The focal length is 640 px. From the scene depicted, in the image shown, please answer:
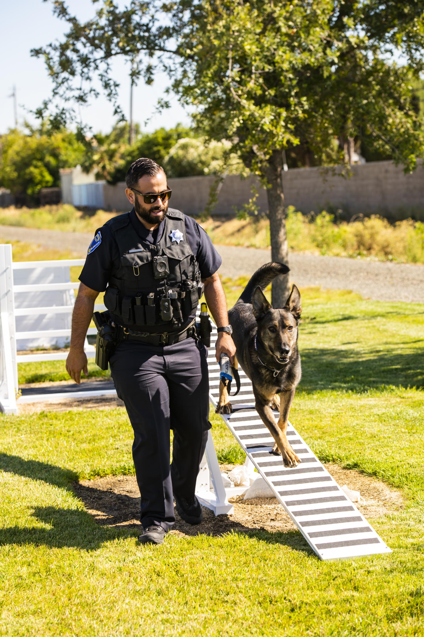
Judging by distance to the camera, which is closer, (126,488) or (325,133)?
(126,488)

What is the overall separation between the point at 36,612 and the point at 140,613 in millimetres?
515

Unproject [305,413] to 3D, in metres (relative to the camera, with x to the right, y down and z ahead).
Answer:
(0.99, 1.01, 6.78)

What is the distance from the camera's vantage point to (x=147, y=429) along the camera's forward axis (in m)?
3.82

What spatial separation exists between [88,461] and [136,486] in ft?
2.14

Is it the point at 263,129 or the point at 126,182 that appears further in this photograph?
the point at 263,129

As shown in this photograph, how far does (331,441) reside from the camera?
581 cm

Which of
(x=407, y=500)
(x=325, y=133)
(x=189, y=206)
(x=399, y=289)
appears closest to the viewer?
(x=407, y=500)

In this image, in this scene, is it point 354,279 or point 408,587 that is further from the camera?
point 354,279

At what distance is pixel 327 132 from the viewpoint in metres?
10.2

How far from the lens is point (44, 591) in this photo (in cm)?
334

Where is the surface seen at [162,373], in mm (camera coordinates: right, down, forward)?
(-298, 333, 3889)

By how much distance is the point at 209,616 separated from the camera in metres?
3.07

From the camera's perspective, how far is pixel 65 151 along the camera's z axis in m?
50.6

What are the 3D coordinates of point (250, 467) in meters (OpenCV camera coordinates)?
(0.31, 1.19, 5.15)

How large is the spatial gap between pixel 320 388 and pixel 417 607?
191 inches

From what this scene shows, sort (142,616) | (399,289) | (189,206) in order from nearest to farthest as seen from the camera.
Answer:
(142,616)
(399,289)
(189,206)

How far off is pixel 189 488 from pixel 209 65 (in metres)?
6.02

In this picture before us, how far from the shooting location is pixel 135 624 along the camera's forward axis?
3.01 m

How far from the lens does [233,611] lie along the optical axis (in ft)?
10.1

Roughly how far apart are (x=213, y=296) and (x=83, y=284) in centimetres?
85

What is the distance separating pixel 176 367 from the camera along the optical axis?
3.91 metres

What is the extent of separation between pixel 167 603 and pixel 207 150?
3221 cm
